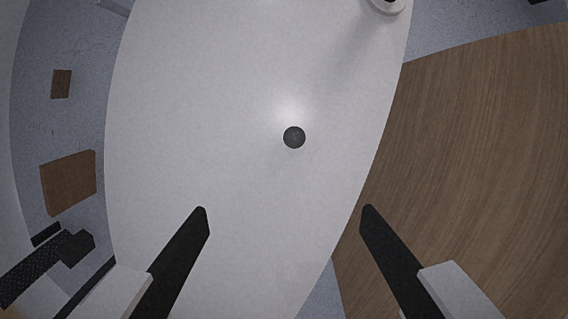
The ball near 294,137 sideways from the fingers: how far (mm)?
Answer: 18 mm to the right, more or less.
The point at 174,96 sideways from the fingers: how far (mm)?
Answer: 219 mm to the left, more or less.
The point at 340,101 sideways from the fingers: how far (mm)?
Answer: 105 mm to the right, more or less.
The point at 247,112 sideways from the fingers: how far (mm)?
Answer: 66 mm to the left, more or less.
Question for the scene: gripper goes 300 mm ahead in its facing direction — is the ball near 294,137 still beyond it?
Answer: No
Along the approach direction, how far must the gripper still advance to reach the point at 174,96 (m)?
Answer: The point at 174,96: 0.288 m.
